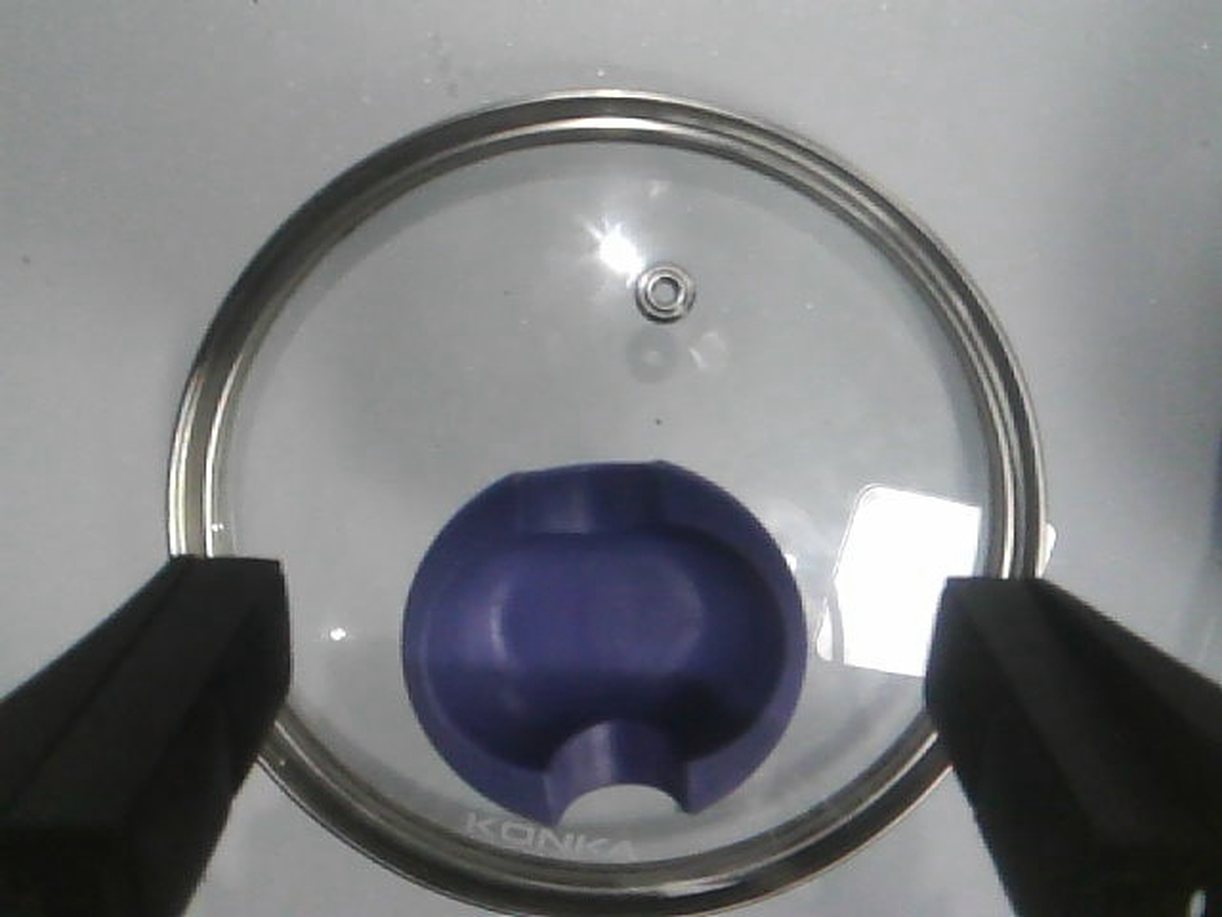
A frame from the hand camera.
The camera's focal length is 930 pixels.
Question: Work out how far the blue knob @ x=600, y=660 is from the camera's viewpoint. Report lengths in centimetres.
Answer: 15.0 cm

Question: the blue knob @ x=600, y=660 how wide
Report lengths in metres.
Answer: 0.061 m

